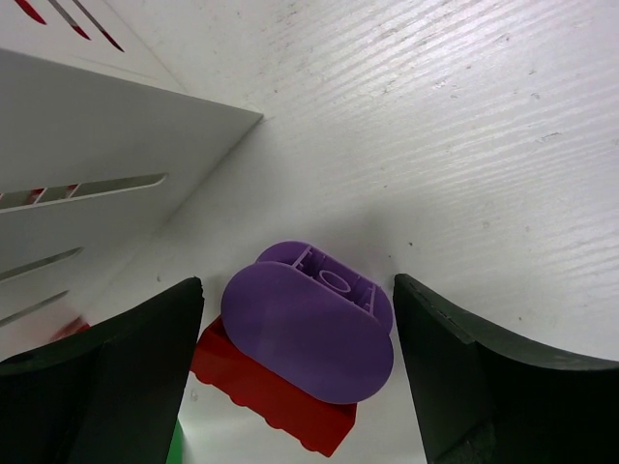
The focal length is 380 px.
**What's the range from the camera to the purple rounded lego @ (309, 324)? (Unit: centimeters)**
That's 11.9 cm.

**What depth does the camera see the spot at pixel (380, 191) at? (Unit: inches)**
It's 5.7 in away.

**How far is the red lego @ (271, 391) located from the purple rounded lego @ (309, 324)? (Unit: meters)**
Approximately 0.031 m.

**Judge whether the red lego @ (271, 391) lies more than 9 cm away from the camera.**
yes

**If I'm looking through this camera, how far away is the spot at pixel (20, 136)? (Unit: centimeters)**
Maybe 6.1 cm.

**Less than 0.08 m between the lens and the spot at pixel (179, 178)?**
no

